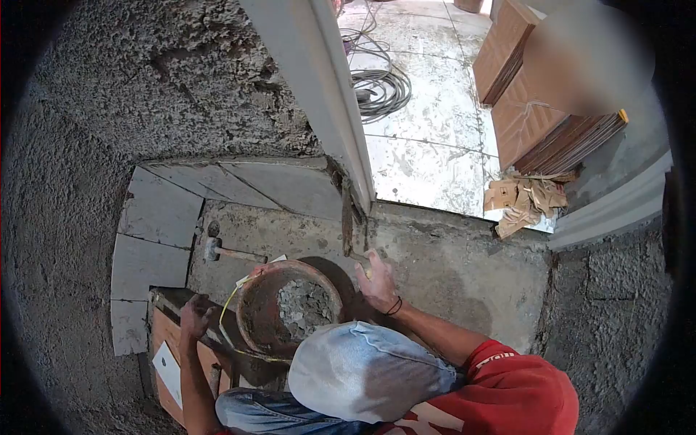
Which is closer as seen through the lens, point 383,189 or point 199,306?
point 199,306

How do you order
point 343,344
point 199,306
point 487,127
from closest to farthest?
point 343,344
point 199,306
point 487,127

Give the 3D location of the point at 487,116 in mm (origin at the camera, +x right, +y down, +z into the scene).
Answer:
(521, -379, 596)

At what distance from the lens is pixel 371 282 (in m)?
0.448

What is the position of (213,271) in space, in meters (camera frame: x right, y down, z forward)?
(-0.561, 0.212, 0.850)

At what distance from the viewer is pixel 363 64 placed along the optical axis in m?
0.746

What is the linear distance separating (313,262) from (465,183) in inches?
21.91

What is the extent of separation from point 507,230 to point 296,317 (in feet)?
2.245

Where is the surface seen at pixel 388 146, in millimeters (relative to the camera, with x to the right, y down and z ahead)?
(145, -233, 633)

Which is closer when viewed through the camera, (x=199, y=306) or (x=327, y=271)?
(x=199, y=306)

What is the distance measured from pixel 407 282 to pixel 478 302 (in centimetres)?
25.5

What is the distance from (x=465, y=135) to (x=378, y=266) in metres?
0.507

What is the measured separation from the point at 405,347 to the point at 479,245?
49.7cm

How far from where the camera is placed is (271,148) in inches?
12.77

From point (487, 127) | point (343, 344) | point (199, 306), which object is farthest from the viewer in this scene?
point (487, 127)

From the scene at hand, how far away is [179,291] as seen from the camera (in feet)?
2.694

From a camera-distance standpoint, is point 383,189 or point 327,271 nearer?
point 383,189

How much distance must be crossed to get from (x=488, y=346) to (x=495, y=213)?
0.380 m

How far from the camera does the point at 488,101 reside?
569mm

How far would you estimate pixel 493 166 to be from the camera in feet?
1.819

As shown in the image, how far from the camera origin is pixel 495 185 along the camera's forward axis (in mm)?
528

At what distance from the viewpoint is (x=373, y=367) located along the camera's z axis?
0.714 ft

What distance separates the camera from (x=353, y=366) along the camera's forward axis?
0.208 m
